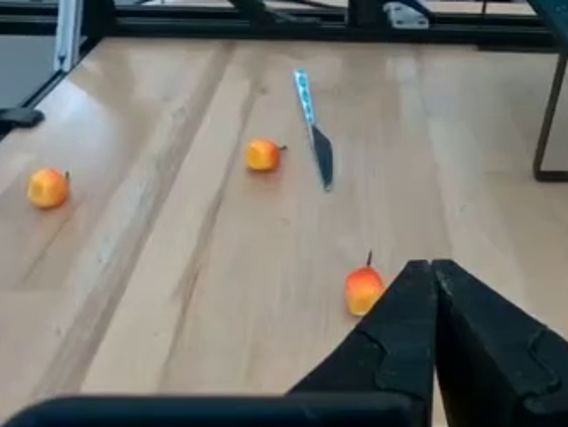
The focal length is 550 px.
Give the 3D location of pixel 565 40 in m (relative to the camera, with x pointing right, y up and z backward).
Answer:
(0.216, 0.133, -0.389)

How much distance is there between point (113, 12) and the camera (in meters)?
0.77

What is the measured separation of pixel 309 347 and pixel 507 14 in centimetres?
61.5

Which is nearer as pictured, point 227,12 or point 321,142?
point 321,142

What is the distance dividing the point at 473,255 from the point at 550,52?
43.5 cm

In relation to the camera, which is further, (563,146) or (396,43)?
(396,43)

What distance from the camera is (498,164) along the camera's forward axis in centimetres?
49.4

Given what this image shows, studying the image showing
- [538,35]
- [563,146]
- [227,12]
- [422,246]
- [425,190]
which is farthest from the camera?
[227,12]

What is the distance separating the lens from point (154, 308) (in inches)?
15.35

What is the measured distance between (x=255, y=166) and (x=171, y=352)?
0.638 ft

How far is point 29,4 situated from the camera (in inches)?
32.16

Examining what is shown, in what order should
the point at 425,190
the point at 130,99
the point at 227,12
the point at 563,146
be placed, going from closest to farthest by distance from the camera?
1. the point at 425,190
2. the point at 563,146
3. the point at 130,99
4. the point at 227,12

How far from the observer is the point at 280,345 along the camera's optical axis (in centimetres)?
35.6

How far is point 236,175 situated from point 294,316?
0.17 metres

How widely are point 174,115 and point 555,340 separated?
566 millimetres

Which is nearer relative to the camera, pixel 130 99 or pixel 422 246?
pixel 422 246

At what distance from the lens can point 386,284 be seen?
39.0 centimetres

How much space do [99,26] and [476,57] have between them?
0.50 meters

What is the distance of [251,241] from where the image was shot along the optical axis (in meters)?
0.43

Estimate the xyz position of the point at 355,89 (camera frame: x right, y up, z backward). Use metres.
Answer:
(0.084, 0.143, -0.628)

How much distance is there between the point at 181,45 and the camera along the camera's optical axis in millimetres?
750

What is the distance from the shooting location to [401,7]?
746 mm

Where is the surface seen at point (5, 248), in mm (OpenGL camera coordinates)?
(-203, -25, -448)
